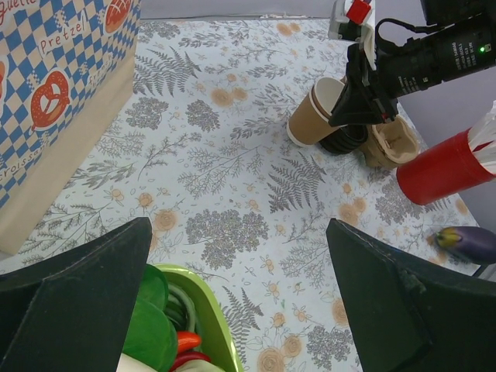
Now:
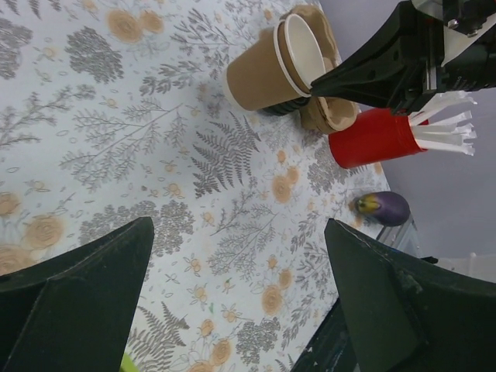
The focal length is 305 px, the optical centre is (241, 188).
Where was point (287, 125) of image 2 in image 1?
[352, 164]
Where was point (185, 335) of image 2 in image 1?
[260, 321]
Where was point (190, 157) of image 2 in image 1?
[266, 182]
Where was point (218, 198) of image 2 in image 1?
[289, 215]
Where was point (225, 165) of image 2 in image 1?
[295, 190]
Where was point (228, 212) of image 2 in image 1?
[298, 227]
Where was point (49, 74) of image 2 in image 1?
[175, 126]
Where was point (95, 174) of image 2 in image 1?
[198, 188]
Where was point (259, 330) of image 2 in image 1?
[330, 337]
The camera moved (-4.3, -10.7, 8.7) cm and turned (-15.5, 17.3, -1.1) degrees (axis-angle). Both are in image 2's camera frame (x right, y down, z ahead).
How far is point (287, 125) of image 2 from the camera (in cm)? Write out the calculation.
In image 1: (352, 164)
Lens distortion: small
Corrected for the turn = (352, 164) rotated by (15.5, -17.3, 1.1) degrees = (259, 82)
Parallax in y = 82 − 125 = -43 px
Pixels from centre = 82 − 188 = -106 px
Depth = (focal length × move down − pixels from centre × move ahead) / parallax = (305 × (-10.7) − (-106) × 8.7) / (-43) = (-3263.5 − (-922.2)) / (-43) = -2341.3 / (-43) = 54.4 cm
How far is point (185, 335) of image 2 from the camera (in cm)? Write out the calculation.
In image 1: (260, 321)
Lens distortion: small
Corrected for the turn = (260, 321) rotated by (15.5, -17.3, 1.1) degrees = (166, 232)
Parallax in y = 232 − 335 = -103 px
Pixels from centre = 232 − 188 = 44 px
Depth = (focal length × move down − pixels from centre × move ahead) / parallax = (305 × (-10.7) − 44 × 8.7) / (-103) = (-3263.5 − 382.8) / (-103) = -3646.3 / (-103) = 35.4 cm
